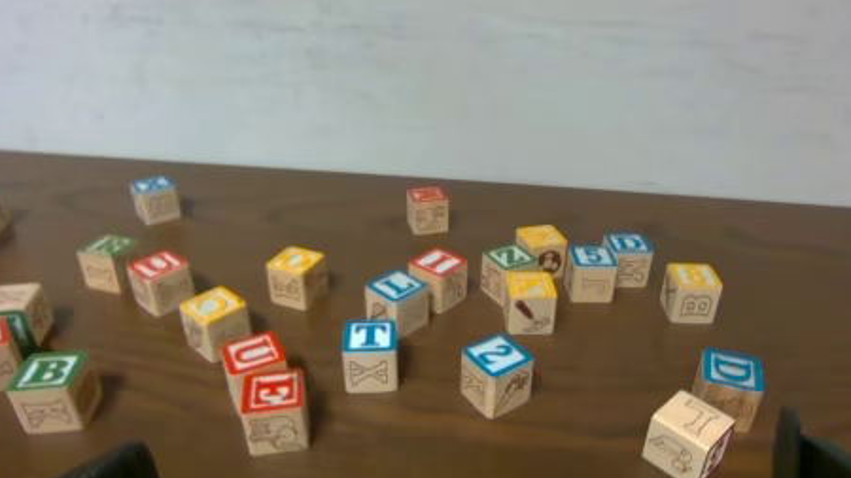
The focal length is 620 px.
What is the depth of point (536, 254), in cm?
44.5
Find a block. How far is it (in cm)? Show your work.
Location: (498, 363)
Edge pixels: (496, 335), (496, 416)
Size in pixels = 416 - 335 = 81 px
Real size: about 4.5 cm
Distance = focal length * real size / size in pixels = 620 * 4.5 / 81 = 34.4 cm
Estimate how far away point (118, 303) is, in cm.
42.6
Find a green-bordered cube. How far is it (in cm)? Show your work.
Location: (53, 393)
Edge pixels: (54, 352), (54, 431)
Size in pixels = 431 - 352 = 79 px
Real size: about 4.2 cm
Distance = focal length * real size / size in pixels = 620 * 4.2 / 79 = 33.0 cm
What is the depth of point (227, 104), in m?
0.613
